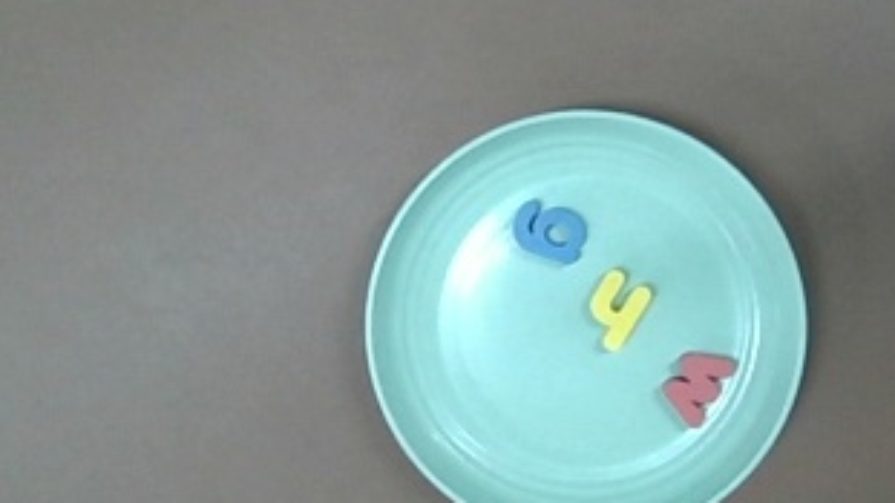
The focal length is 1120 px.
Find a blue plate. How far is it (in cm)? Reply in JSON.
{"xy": [585, 303], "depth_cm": 52.2}
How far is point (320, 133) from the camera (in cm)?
53.3
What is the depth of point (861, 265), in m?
0.518
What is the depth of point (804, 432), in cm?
52.7
